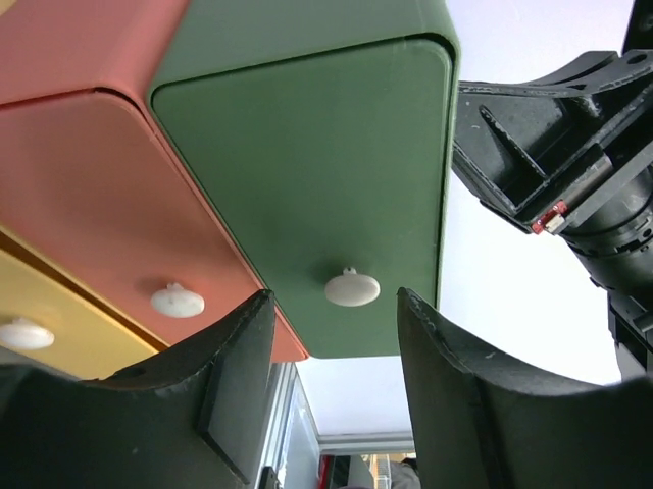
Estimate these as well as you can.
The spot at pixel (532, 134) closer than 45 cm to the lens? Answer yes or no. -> Yes
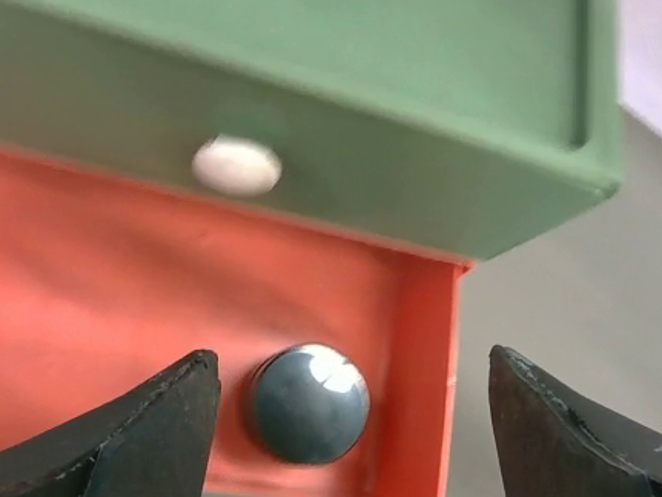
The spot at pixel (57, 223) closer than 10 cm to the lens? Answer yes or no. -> No
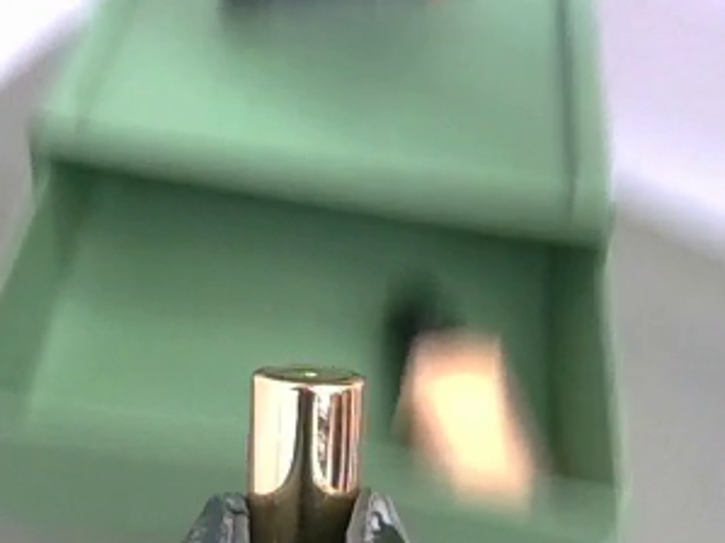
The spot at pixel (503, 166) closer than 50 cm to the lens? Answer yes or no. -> Yes
